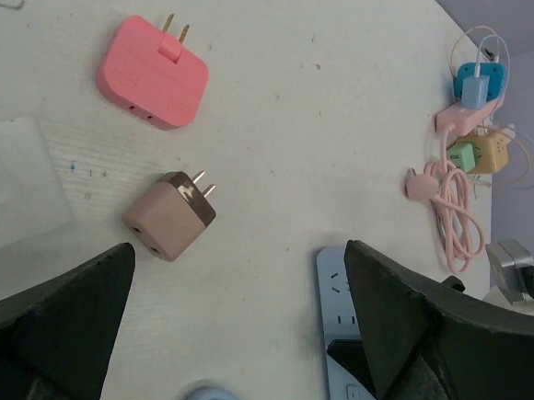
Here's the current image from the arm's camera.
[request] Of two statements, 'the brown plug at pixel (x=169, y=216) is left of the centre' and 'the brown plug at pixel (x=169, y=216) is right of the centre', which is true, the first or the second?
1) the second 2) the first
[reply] 2) the first
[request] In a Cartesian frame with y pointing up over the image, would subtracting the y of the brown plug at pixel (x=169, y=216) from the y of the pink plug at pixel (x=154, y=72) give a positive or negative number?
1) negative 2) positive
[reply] 2) positive
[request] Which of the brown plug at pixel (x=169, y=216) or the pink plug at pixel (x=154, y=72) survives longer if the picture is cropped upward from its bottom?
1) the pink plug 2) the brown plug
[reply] 1) the pink plug
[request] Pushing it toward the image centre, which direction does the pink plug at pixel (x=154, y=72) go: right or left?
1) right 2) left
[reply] 1) right
